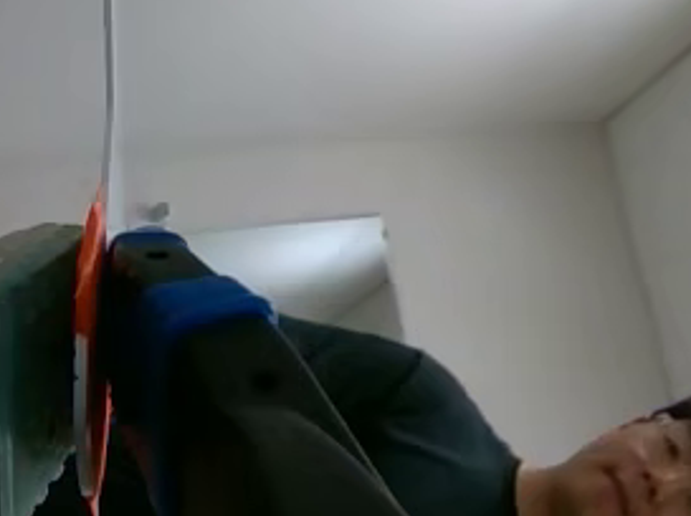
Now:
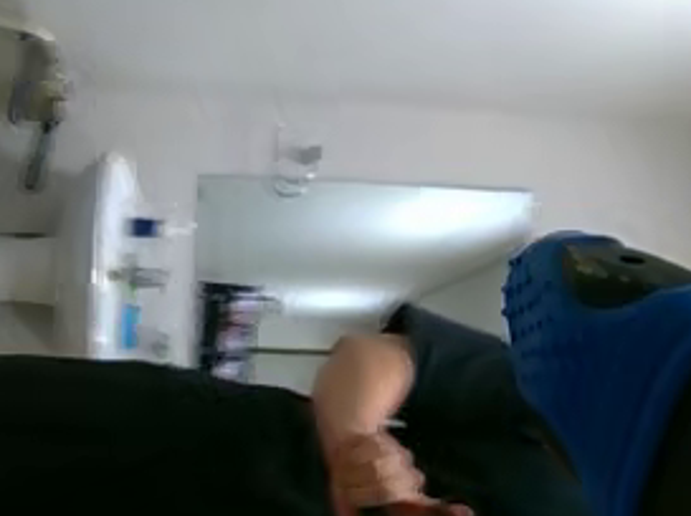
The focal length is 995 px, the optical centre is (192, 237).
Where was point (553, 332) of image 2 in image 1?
on the gripper
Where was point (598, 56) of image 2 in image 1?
[414, 76]
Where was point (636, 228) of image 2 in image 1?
[484, 235]
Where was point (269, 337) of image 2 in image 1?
hidden
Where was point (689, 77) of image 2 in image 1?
[503, 83]
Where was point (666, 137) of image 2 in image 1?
[497, 143]
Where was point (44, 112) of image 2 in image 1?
out of view
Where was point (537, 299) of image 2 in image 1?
on the gripper
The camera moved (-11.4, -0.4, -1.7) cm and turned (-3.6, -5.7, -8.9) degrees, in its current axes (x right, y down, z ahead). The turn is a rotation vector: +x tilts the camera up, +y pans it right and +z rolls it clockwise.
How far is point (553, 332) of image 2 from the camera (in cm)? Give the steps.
In image 1: it moves with the camera, so can't triangulate
Depth: about 10.6 cm
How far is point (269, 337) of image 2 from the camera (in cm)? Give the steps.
In image 1: hidden, so can't triangulate
Depth: about 274.8 cm
